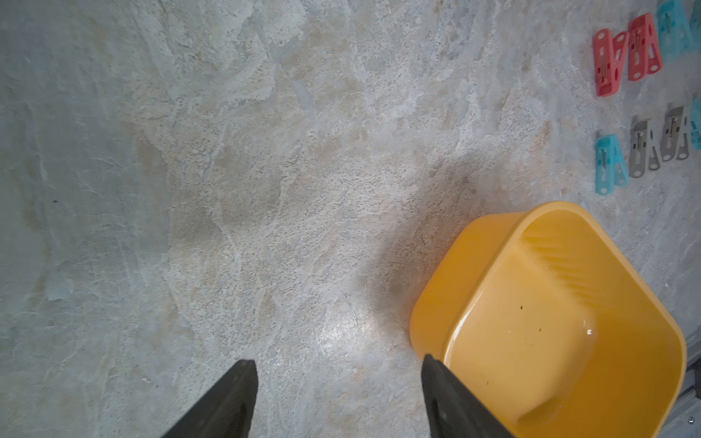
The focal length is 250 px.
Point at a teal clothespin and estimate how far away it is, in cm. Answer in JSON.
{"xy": [612, 169], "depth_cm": 24.8}
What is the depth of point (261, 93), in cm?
17.1
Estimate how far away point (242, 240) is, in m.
0.176
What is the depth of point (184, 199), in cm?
16.5
